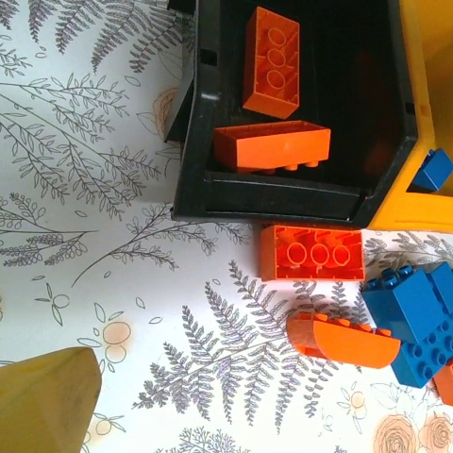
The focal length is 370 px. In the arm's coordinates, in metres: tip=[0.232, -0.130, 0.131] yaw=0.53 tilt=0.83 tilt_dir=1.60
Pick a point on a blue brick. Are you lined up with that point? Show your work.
Blue brick: at (418, 360)
Going straight down, the gripper lands at: (177, 342)
Offset right in the picture ≈ 0.154 m
Offset up in the picture ≈ -0.016 m
Picture right, in the arm's axes = (cos(yaw), sin(yaw)) = (cos(0.53), sin(0.53)) = (0.863, 0.506)
Picture up, in the arm's axes = (-sin(yaw), cos(yaw)) = (-0.506, 0.863)
Move = offset right * picture right + offset up * picture up = 0.154 * (0.863, 0.506) + (-0.016) * (-0.506, 0.863) = (0.141, 0.064) m
Target = tip + move = (0.232, -0.130) + (0.141, 0.064) = (0.373, -0.066) m
Distance to move = sqrt(0.141^2 + 0.064^2) = 0.155 m
Lined up (within 0.02 m)? 0.155 >= 0.02, so no
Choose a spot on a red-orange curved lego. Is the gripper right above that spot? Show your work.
Red-orange curved lego: at (315, 335)
Going straight down, the gripper lands at: (177, 342)
Offset right in the picture ≈ 0.067 m
Offset up in the picture ≈ 0.004 m
Picture right, in the arm's axes = (cos(yaw), sin(yaw)) = (cos(0.53), sin(0.53)) = (0.863, 0.506)
Picture up, in the arm's axes = (-sin(yaw), cos(yaw)) = (-0.506, 0.863)
Move = offset right * picture right + offset up * picture up = 0.067 * (0.863, 0.506) + 0.004 * (-0.506, 0.863) = (0.056, 0.037) m
Target = tip + move = (0.232, -0.130) + (0.056, 0.037) = (0.288, -0.093) m
Distance to move = sqrt(0.056^2 + 0.037^2) = 0.067 m
Lined up (within 0.02 m)? 0.067 >= 0.02, so no
